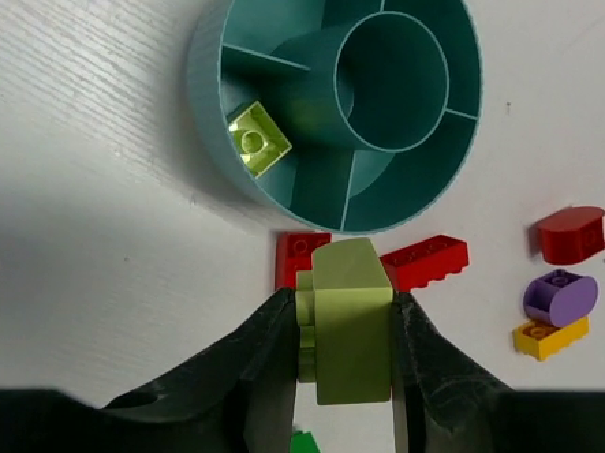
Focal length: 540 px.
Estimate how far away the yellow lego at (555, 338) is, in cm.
50.0
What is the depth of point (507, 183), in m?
0.450
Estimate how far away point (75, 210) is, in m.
0.295
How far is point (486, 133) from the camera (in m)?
0.429
